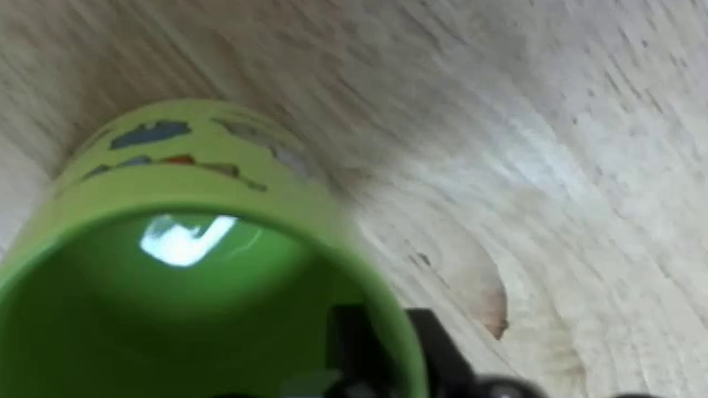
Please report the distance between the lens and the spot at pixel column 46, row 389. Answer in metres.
0.183 m

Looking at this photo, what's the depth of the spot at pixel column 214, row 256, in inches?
9.0 in

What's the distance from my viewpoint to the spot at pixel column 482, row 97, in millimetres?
234 mm

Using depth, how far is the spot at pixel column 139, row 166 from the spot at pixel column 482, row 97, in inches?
4.5 in

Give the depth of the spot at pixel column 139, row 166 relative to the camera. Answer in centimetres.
15.1 cm

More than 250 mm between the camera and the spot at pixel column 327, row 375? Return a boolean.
false

